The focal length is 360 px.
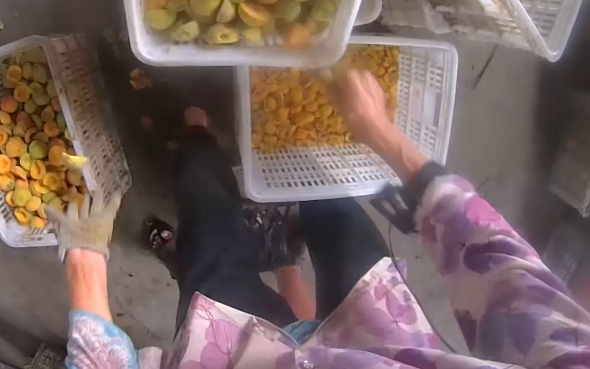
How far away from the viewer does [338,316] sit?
18.20 inches

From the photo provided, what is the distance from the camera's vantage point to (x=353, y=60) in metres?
0.915

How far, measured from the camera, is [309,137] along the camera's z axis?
99.2 cm

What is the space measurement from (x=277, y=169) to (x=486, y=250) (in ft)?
2.043

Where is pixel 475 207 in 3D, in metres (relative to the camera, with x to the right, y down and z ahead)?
(0.203, 0.034, 0.361)

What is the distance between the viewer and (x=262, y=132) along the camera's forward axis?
952 millimetres

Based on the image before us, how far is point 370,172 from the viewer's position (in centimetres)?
90.0

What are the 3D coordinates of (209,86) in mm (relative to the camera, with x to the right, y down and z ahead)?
(-241, -280, 967)

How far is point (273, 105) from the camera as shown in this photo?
92.8cm

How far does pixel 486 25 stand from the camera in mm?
551

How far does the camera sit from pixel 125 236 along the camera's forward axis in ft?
3.585

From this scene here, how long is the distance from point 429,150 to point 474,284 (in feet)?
2.006

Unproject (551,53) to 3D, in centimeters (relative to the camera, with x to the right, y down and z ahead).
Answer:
(44.3, -17.8, 44.9)

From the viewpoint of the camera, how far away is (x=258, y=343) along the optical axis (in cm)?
41.2
